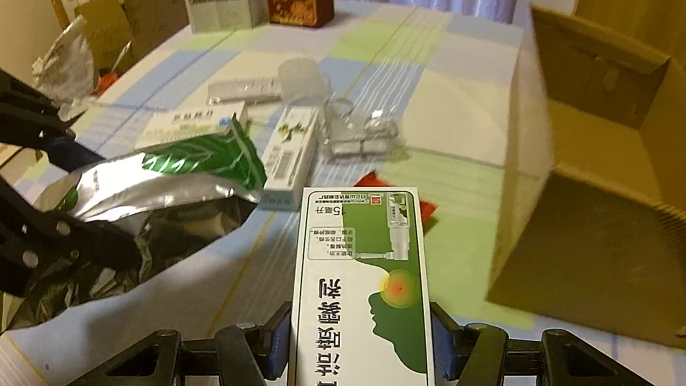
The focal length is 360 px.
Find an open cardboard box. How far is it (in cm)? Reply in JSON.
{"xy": [618, 198], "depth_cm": 14.4}
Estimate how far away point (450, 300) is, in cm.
25.2
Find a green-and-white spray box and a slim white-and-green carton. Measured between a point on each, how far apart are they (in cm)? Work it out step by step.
Green-and-white spray box: pixel (362, 300), depth ~ 12.5 cm
Slim white-and-green carton: pixel (292, 152), depth ~ 31.6 cm
Difference across the image ~ 10.9 cm
Depth difference = 31.6 - 12.5 = 19.1 cm
Total distance = sqrt(difference across the image**2 + depth difference**2) = sqrt(10.9**2 + 19.1**2) = 22.0 cm
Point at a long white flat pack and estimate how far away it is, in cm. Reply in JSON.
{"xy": [244, 88], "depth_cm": 40.4}
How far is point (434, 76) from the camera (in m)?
0.449
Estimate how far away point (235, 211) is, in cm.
16.6
